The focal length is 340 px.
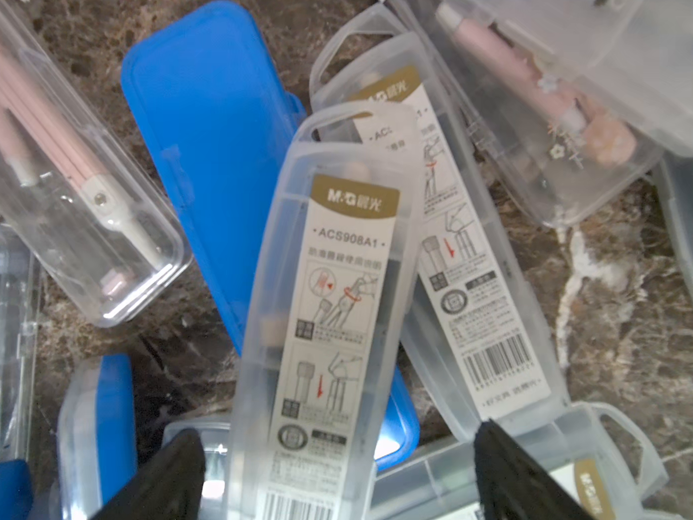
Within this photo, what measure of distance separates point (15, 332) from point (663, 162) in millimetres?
247

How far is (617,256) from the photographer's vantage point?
0.419 feet

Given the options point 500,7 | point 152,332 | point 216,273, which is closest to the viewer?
point 500,7

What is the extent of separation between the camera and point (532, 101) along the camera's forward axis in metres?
0.11

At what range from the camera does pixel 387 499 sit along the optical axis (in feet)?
0.41

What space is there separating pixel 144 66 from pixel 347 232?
8.5 cm

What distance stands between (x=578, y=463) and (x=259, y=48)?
166mm

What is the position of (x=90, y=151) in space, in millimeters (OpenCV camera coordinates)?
(-93, -37, 119)

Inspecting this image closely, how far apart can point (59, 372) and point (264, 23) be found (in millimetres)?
153

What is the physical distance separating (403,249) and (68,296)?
0.13 meters

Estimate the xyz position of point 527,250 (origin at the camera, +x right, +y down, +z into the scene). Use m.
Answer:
(0.068, -0.004, 0.129)

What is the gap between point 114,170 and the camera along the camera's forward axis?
11.9 centimetres

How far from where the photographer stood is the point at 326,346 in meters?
0.10

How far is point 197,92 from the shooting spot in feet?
0.35

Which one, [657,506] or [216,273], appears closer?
[216,273]

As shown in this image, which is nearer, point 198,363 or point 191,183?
point 191,183

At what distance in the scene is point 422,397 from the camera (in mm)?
136

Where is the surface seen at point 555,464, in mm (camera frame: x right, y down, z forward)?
(70, 64, 117)

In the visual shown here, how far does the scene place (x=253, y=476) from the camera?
103 mm

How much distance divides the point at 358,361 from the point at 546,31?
0.327 feet

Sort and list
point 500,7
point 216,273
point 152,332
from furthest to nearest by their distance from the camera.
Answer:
point 152,332 → point 216,273 → point 500,7

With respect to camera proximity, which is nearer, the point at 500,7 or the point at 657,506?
the point at 500,7

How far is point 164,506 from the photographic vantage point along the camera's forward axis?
7.8 cm
